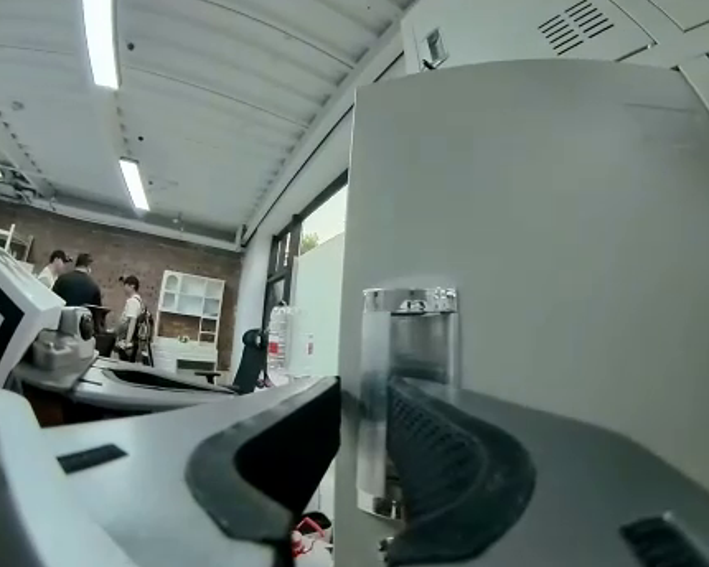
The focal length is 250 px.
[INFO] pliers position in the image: Pliers not visible.
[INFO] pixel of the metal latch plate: (x=409, y=325)
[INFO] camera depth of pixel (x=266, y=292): 361 centimetres.
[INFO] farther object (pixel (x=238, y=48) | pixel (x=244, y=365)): Pixel (x=244, y=365).
